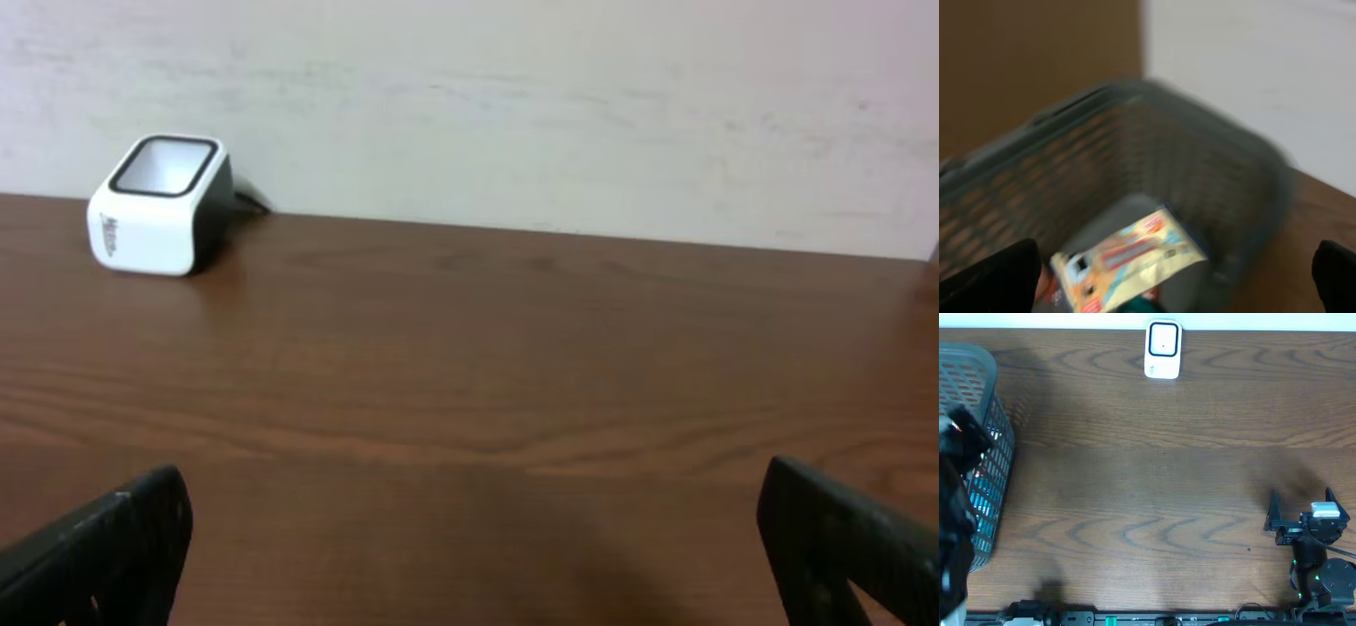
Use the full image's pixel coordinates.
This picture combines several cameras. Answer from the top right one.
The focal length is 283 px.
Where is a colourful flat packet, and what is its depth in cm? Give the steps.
Position in the image: (1126, 257)
Edge pixels: (1064, 291), (1187, 234)
Size in the image = √((1187 − 1064)² + (291 − 234)²) = 136 px
Real size ≈ 21.0 cm
Depth = focal length × real size / size in the image = 283 × 21.0 / 136 = 43.7 cm
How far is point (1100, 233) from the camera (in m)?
0.515
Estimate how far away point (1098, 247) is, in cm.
46.1
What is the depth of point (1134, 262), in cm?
43.6
